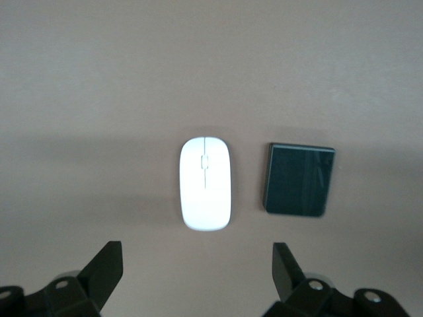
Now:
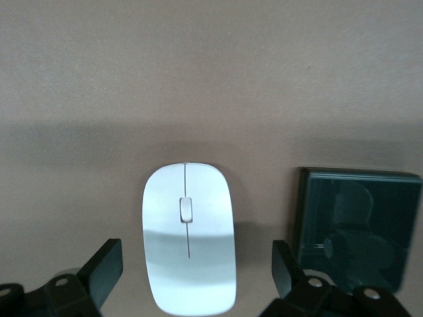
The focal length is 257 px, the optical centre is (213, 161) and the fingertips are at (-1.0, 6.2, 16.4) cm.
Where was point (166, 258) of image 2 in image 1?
[192, 189]
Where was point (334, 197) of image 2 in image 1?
[287, 159]
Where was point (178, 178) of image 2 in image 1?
[200, 145]
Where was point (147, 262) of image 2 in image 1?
[181, 191]
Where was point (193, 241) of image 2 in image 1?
[207, 179]
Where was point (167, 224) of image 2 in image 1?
[194, 170]
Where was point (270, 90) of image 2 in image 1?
[253, 98]
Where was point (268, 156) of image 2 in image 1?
[251, 135]
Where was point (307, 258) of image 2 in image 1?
[270, 196]
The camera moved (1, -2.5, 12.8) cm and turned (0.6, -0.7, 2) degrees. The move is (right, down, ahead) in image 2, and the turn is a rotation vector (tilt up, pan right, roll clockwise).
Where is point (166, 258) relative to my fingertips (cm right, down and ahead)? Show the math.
In image 1: (192, 189)
Lens distortion: small
Without the rotation = (192, 189) rotated by (-0.6, 0.7, -2) degrees = (196, 192)
Parallax in y = 192 - 258 = -66 px
Pixels from centre = 192 - 161 = 31 px
Depth = (focal length * move down - pixels from centre * move ahead) / parallax = (257 * (-2.5) - 31 * 12.8) / (-66) = (-642.5 - 396.8) / (-66) = -1039.3 / (-66) = 15.7 cm
Right of the camera = (x - centre x) * depth / focal length = (166 - 213) * 15.7 / 257 = -2.9 cm
Down from the camera = (y - centre y) * depth / focal length = (258 - 161) * 15.7 / 257 = 5.9 cm
Offset = (right, down, depth) - fingertips = (-2.9, 5.9, 15.7) - (-1.0, 6.2, 16.4) = (-1.9, -0.3, -0.7) cm
Between the fingers? yes
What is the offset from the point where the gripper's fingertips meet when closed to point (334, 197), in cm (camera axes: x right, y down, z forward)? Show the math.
In image 1: (287, 159)
Lens distortion: small
Without the rotation = (287, 159) rotated by (-0.6, 0.7, -2) degrees = (290, 159)
Parallax in x = 290 - 334 = -44 px
Pixels from centre = 290 - 213 = 77 px
Depth = (focal length * move right - pixels from centre * move ahead) / parallax = (257 * 1 - 77 * 12.8) / (-44) = (257 - 985.6) / (-44) = -728.6 / (-44) = 16.6 cm
Right of the camera = (x - centre x) * depth / focal length = (334 - 213) * 16.6 / 257 = 7.8 cm
Down from the camera = (y - centre y) * depth / focal length = (197 - 161) * 16.6 / 257 = 2.3 cm
Offset = (right, down, depth) - fingertips = (7.8, 2.3, 16.6) - (-1.0, 6.2, 16.4) = (8.8, -3.9, 0.2) cm
Between the fingers? no
